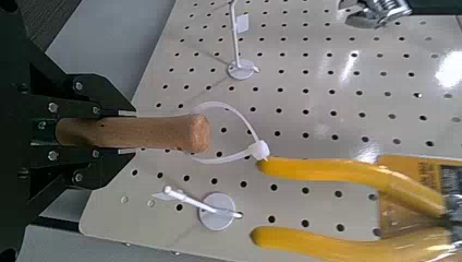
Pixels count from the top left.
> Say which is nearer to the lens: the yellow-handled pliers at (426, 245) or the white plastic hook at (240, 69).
The yellow-handled pliers.
